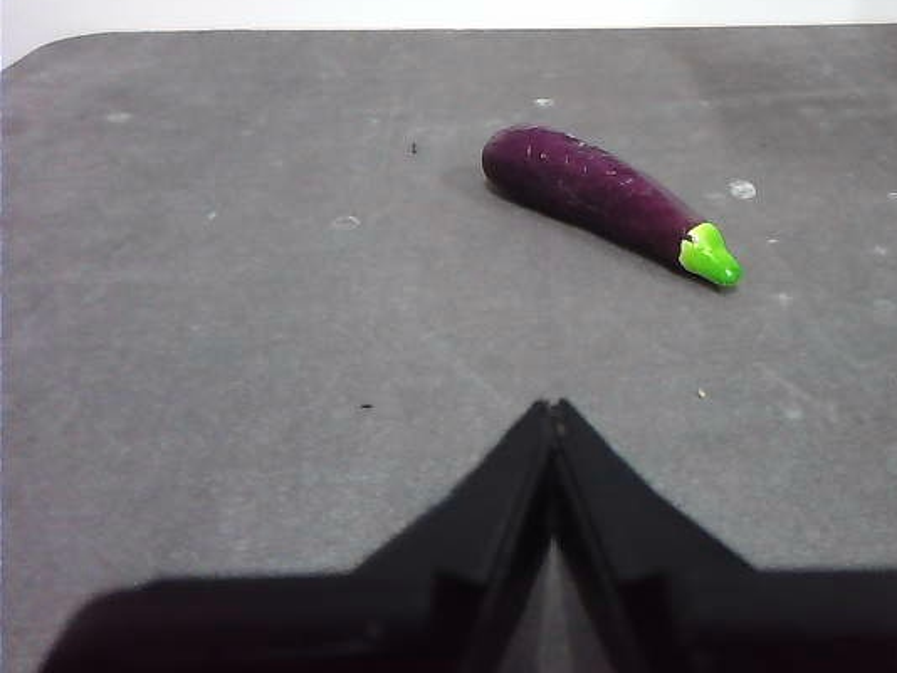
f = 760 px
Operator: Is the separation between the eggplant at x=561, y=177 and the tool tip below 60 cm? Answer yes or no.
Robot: Yes.
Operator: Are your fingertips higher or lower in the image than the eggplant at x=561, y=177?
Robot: Lower.
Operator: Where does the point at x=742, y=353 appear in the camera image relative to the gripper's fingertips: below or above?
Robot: Above.
